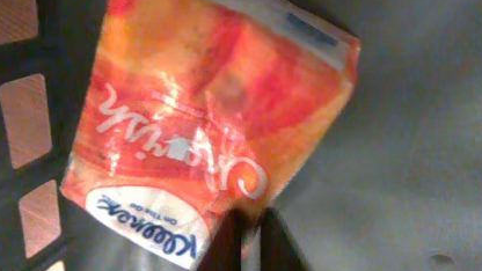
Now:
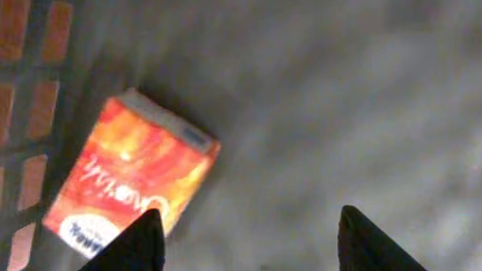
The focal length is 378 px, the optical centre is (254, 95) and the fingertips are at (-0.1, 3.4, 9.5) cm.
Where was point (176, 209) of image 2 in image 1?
[282, 179]
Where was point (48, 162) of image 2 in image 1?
[47, 86]
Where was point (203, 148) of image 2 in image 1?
[337, 59]
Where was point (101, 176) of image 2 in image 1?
[133, 124]
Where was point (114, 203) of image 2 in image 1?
[167, 166]
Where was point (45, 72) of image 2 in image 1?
out of view
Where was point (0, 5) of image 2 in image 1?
out of view
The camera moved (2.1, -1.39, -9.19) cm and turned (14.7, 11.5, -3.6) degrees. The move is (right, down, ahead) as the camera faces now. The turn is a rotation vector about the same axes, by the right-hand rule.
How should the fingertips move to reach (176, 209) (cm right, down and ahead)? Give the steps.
In image 1: (282, 179)
Lens distortion: small
Without the rotation = (282, 179) rotated by (-14.7, -11.5, 3.6) degrees = (195, 290)
Parallax in y = 290 - 209 = 81 px
Pixels from centre = 290 - 95 = 195 px
Depth = (focal length * move down - pixels from centre * move ahead) / parallax = (378 * (-1.39) - 195 * (-9.19)) / 81 = (-525.42 - (-1792.05)) / 81 = 1266.63 / 81 = 15.6 cm
Right of the camera = (x - centre x) * depth / focal length = (176 - 254) * 15.6 / 378 = -3.2 cm
Down from the camera = (y - centre y) * depth / focal length = (209 - 95) * 15.6 / 378 = 4.7 cm
Offset = (right, down, depth) - fingertips = (-3.2, 4.7, 15.6) - (-0.1, 3.4, 9.5) = (-3.1, 1.3, 6.1) cm
Between the fingers? no
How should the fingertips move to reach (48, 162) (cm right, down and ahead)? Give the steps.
In image 1: (47, 86)
Lens distortion: small
Without the rotation = (47, 86) rotated by (-14.7, -11.5, 3.6) degrees = (-75, 173)
Parallax in x = -75 - 48 = -123 px
Pixels from centre = -75 - 254 = -329 px
Depth = (focal length * move right - pixels from centre * move ahead) / parallax = (378 * 2.1 - (-329) * (-9.19)) / (-123) = (793.8 - 3023.51) / (-123) = -2229.71 / (-123) = 18.1 cm
Right of the camera ~ -10.0 cm
Down from the camera ~ 3.3 cm
Offset = (right, down, depth) - fingertips = (-10.0, 3.3, 18.1) - (-0.1, 3.4, 9.5) = (-9.9, -0.1, 8.6) cm
Between the fingers? no
